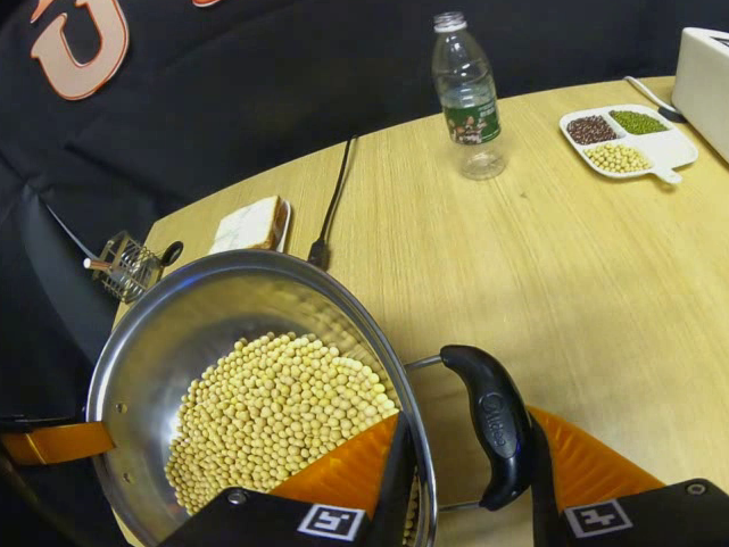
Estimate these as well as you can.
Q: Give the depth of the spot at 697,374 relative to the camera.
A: 0.182 m
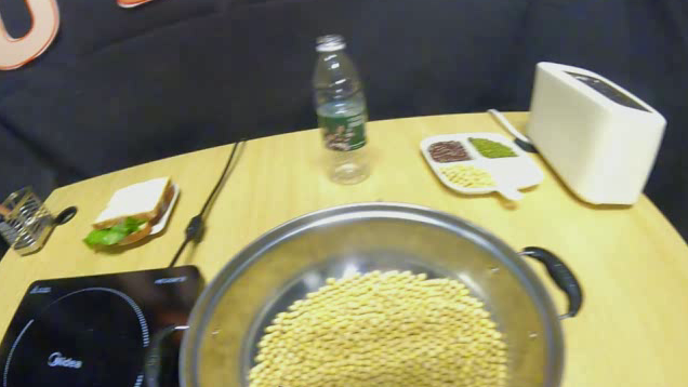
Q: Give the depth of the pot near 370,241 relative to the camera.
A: 0.323 m
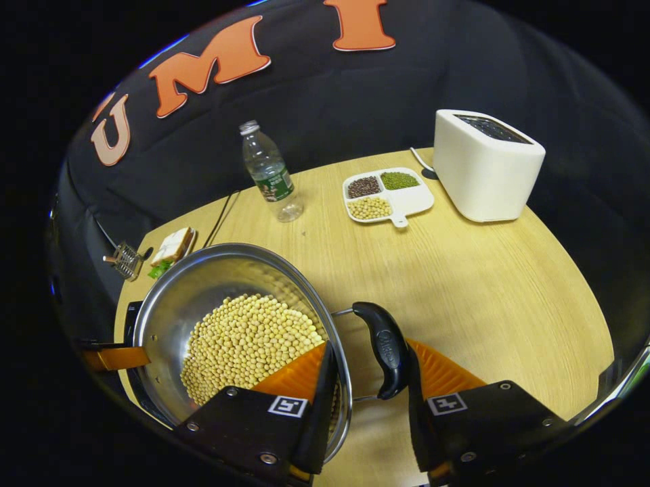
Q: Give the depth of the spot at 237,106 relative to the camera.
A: 0.417 m
